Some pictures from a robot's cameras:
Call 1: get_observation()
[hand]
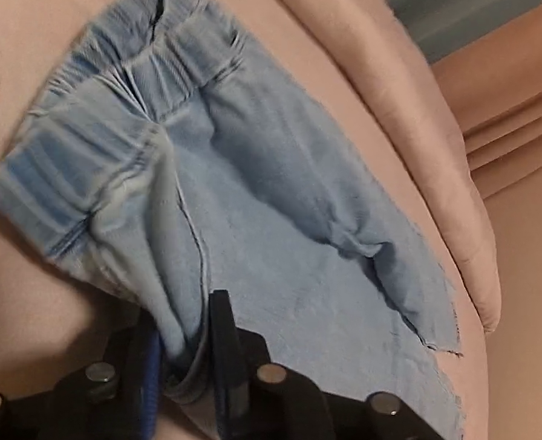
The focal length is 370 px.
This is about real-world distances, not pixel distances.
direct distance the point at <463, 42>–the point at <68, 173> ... 1.585 metres.
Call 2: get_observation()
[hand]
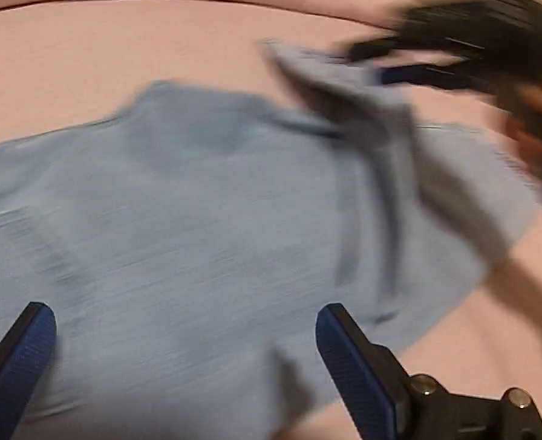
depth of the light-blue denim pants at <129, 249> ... 0.166 metres.
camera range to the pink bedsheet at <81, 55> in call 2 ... 0.282 metres.
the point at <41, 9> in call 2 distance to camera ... 0.336 metres.
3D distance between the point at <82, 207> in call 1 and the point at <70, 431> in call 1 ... 0.073 metres.
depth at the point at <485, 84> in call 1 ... 1.380 metres.
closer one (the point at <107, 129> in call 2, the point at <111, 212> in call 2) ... The point at <111, 212> in call 2.
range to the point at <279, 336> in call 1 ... 0.176 metres.
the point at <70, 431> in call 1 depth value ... 0.058 metres.
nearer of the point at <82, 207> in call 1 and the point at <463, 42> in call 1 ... The point at <82, 207> in call 1.
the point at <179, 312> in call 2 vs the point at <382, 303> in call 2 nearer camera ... The point at <179, 312> in call 2.
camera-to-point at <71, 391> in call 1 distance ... 0.069 metres.
